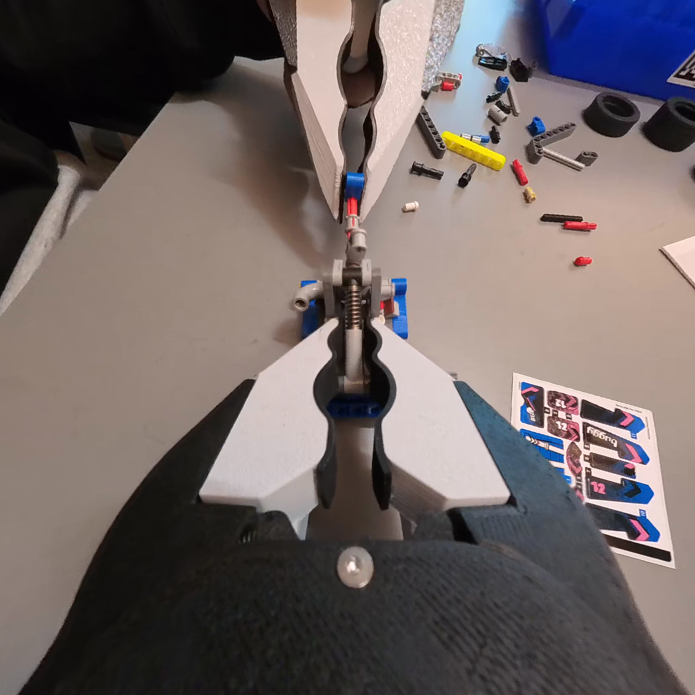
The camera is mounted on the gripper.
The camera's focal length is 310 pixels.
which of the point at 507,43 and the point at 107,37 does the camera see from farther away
the point at 507,43
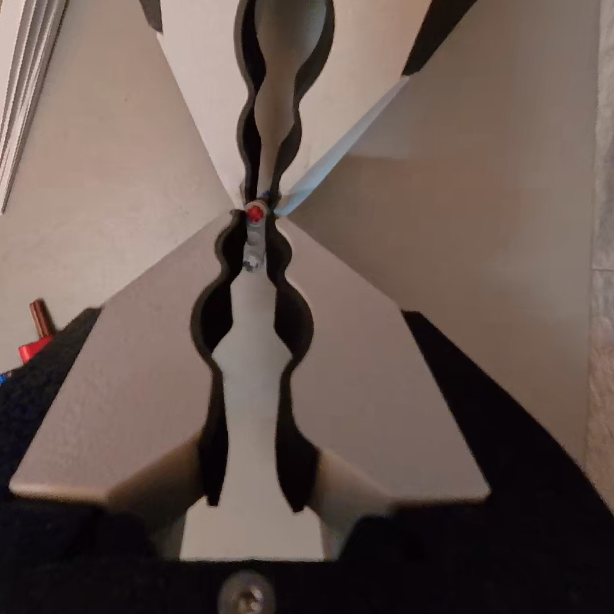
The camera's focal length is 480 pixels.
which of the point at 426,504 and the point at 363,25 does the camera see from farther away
the point at 363,25
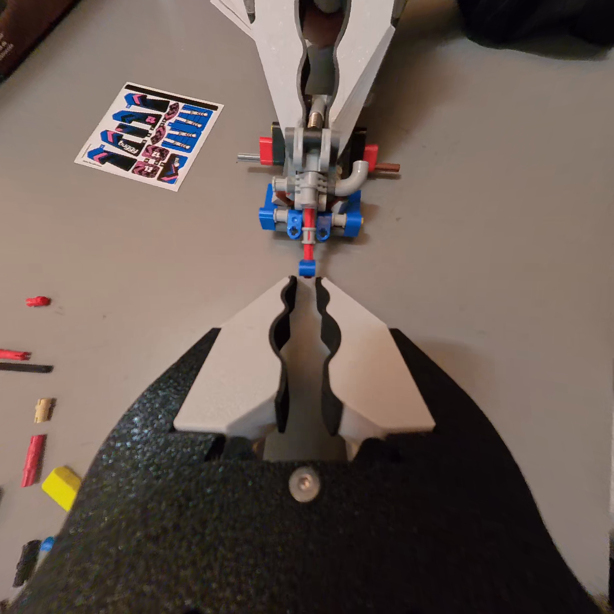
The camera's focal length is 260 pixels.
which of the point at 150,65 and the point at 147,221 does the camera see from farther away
the point at 150,65
